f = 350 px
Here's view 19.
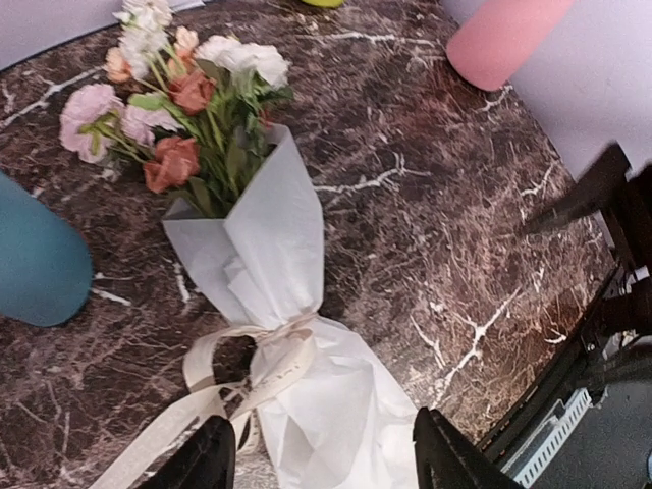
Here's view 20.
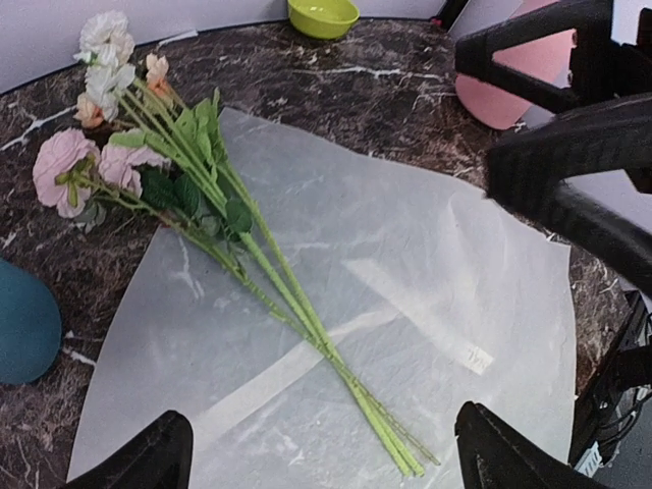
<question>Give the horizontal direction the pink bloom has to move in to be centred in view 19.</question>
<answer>right</answer>
